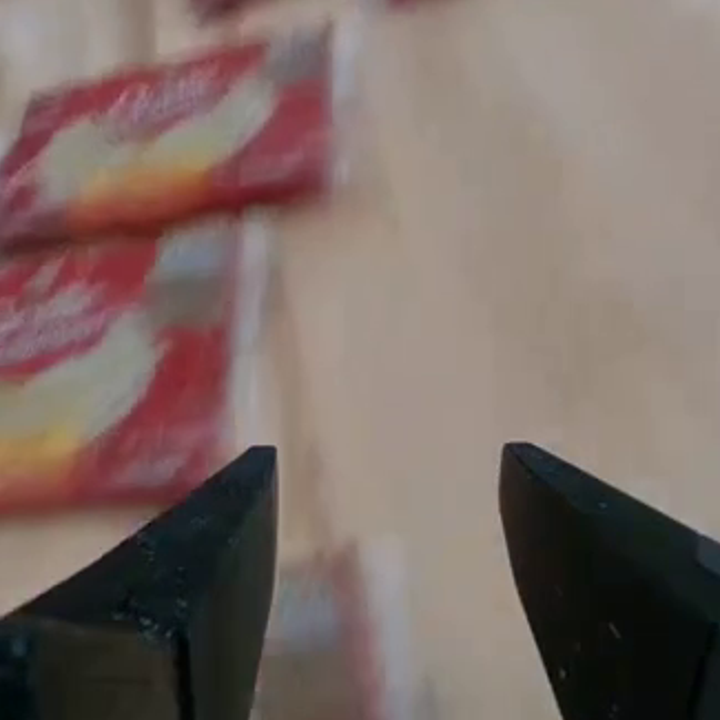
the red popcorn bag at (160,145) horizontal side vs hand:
left
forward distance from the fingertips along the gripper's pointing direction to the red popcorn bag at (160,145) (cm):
22.3
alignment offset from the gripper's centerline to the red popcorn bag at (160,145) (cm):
left 7.8, up 3.0
